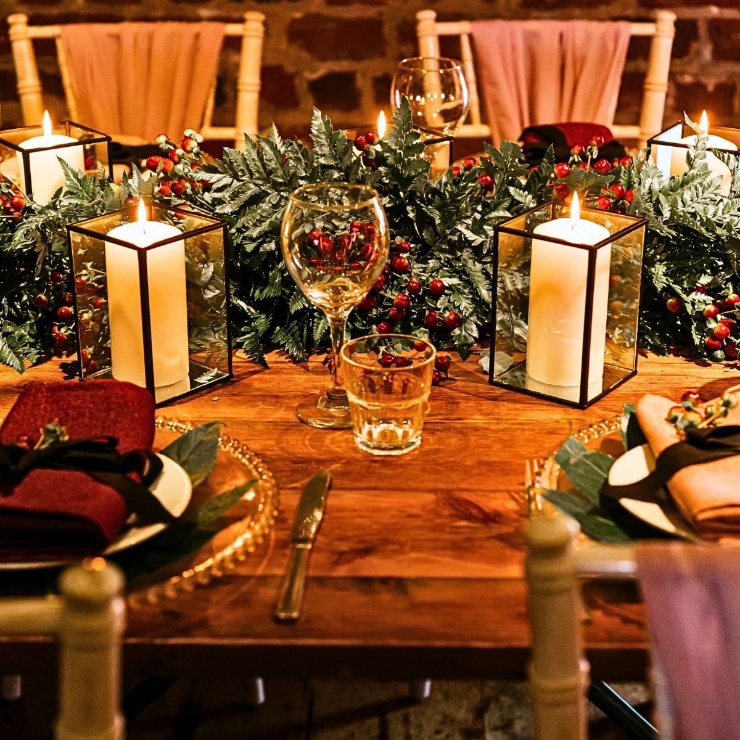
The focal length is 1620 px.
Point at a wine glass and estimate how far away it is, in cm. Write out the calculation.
Pixel: (334, 269)
Opposite edges: (328, 427), (337, 182)
Span in pixels = sqrt((337 - 328)**2 + (427 - 182)**2) = 245 px
Physical span ~ 19.1 cm
Distance from the camera = focal length * physical span / span in pixels = 1620 * 19.1 / 245 = 126.3 cm
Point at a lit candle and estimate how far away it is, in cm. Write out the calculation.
Pixel: (567, 302)
Opposite edges: (562, 385), (574, 193)
Span in pixels = sqrt((574 - 562)**2 + (385 - 193)**2) = 192 px
Physical span ~ 15.4 cm
Distance from the camera = focal length * physical span / span in pixels = 1620 * 15.4 / 192 = 129.9 cm
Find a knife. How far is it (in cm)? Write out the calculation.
Pixel: (303, 545)
Opposite edges: (285, 621), (322, 471)
Span in pixels = sqrt((322 - 285)**2 + (621 - 471)**2) = 154 px
Physical span ~ 10.6 cm
Distance from the camera = focal length * physical span / span in pixels = 1620 * 10.6 / 154 = 111.5 cm
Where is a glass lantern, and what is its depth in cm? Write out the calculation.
Pixel: (565, 303)
Opposite edges: (555, 400), (581, 209)
Span in pixels = sqrt((581 - 555)**2 + (400 - 209)**2) = 193 px
Physical span ~ 15.6 cm
Distance from the camera = focal length * physical span / span in pixels = 1620 * 15.6 / 193 = 130.9 cm
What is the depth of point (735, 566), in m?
0.915
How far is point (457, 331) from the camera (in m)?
1.397
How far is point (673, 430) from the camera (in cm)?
115.7
